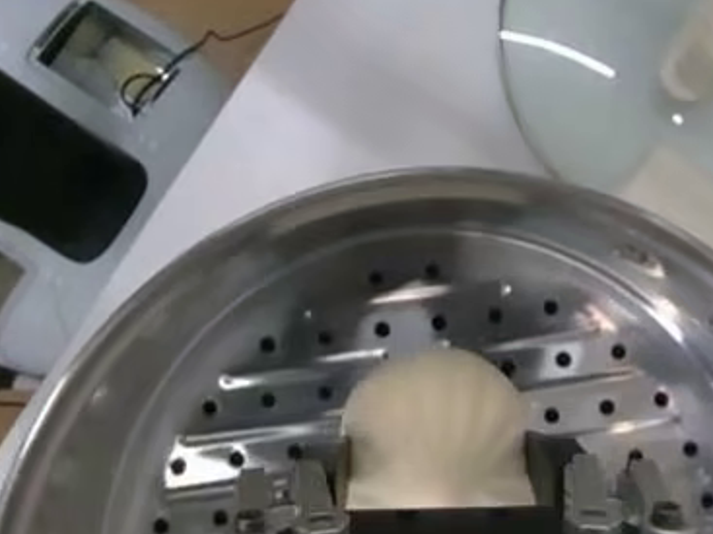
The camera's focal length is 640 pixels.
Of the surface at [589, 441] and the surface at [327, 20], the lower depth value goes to the surface at [589, 441].
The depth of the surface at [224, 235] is 8.2 inches.
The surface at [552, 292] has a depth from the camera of 10.8 inches.
